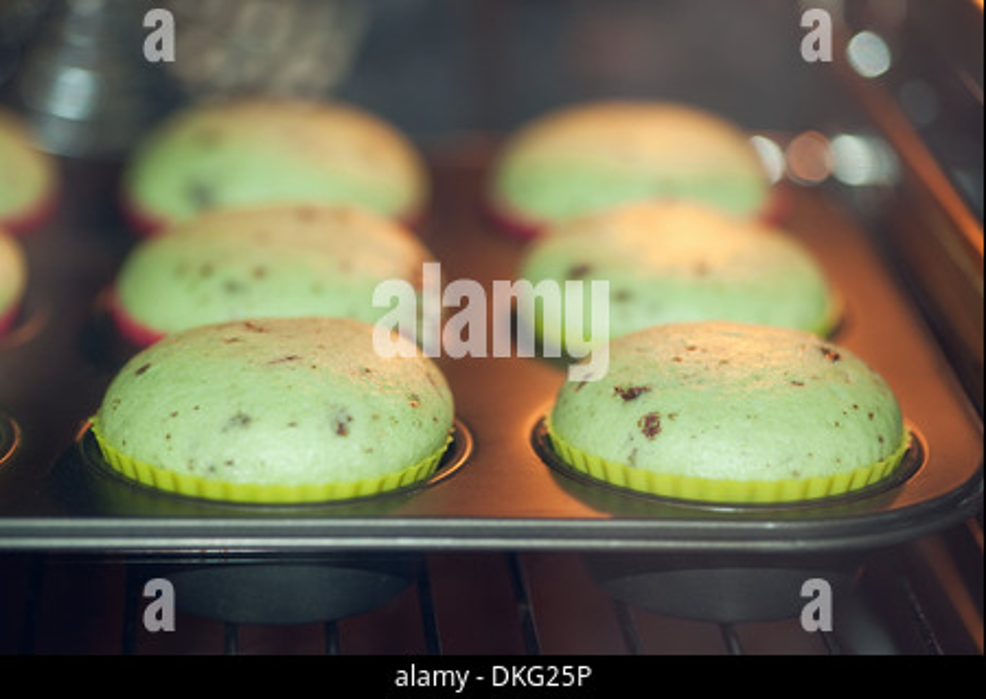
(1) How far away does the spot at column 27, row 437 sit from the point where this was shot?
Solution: about 0.413 m
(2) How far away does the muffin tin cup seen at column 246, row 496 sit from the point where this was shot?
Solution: about 0.390 m
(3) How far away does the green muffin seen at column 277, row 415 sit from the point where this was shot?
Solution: about 0.396 m
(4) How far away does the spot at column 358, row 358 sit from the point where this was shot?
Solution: about 0.416 m
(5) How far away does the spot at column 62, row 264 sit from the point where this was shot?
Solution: about 0.521 m
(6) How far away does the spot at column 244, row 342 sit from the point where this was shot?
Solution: about 0.417 m
